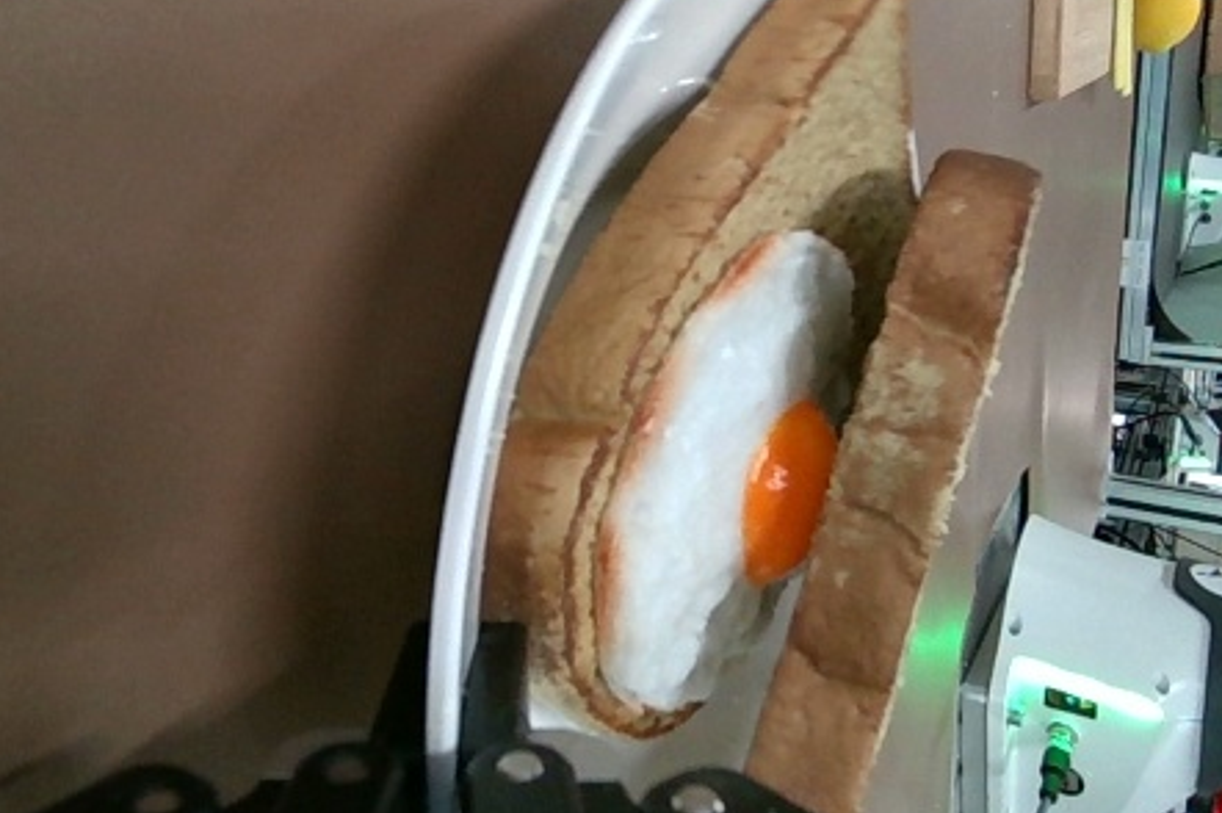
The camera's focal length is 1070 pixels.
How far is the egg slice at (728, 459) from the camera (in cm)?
18.7
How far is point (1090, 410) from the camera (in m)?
1.029
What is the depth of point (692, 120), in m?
0.187
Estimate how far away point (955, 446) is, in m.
0.172
